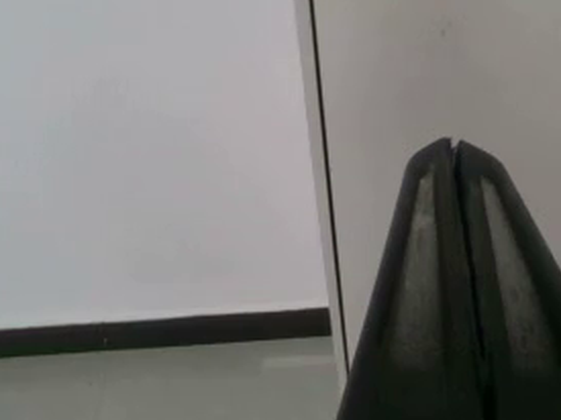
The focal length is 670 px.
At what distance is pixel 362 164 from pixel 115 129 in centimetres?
43.7

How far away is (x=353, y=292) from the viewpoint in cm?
58.7

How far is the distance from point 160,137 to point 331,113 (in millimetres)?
427

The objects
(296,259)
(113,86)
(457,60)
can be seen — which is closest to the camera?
(457,60)

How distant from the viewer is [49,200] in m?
0.925

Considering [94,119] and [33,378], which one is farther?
[33,378]

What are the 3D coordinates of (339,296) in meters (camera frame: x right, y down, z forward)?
(0.053, 0.076, 0.589)

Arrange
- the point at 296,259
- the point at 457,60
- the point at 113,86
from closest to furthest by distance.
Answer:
the point at 457,60 < the point at 113,86 < the point at 296,259

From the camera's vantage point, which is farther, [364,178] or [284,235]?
[284,235]

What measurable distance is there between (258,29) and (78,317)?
590 millimetres

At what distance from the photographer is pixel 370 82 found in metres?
0.435

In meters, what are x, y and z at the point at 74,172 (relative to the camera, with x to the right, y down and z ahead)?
(-0.251, -0.048, 0.889)

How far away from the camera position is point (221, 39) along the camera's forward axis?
74.1 centimetres

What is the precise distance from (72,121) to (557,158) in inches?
22.55

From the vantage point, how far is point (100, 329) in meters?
1.102

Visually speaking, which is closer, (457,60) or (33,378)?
(457,60)

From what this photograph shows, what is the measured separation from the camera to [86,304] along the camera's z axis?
1080 millimetres

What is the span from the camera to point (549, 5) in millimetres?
395

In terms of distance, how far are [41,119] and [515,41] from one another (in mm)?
596

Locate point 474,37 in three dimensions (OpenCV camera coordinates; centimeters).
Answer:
(12.4, -11.1, 41.2)

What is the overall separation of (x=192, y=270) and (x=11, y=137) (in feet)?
0.992

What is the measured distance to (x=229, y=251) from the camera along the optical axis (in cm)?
98.1

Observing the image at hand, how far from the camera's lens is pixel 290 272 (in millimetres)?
1005
